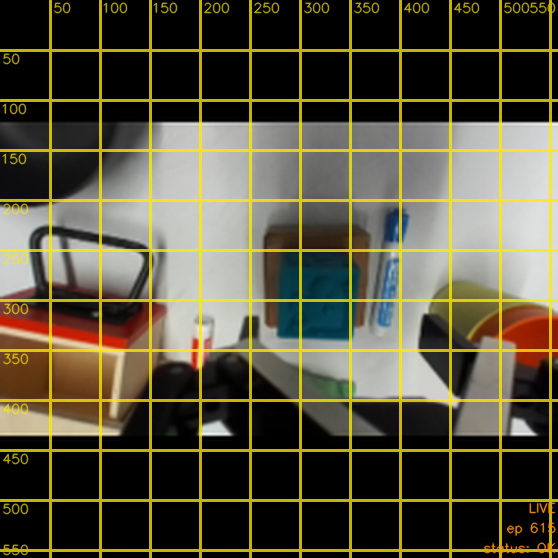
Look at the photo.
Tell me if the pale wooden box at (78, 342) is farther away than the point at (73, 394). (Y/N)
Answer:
N
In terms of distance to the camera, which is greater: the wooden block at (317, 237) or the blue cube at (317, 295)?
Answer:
That would be the wooden block.
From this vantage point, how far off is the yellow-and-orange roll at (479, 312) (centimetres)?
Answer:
Maybe 24.5 centimetres.
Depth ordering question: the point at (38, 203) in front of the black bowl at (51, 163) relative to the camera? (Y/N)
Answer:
Y
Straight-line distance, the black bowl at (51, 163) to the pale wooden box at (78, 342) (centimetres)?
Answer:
~15.9 centimetres
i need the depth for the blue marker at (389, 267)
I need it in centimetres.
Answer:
Roughly 27.9 centimetres.
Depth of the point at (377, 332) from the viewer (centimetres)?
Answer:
I'd say 29.9 centimetres.
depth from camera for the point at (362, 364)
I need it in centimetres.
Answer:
Close to 32.2 centimetres.
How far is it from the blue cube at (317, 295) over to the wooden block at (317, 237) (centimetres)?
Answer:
Looks like 6.1 centimetres.
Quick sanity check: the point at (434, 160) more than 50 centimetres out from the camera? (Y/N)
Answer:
N
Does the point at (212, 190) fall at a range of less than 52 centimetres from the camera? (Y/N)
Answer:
Y
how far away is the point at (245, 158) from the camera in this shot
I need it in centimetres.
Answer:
Close to 26.2 centimetres.
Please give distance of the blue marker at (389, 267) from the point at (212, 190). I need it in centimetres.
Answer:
Approximately 17.6 centimetres.
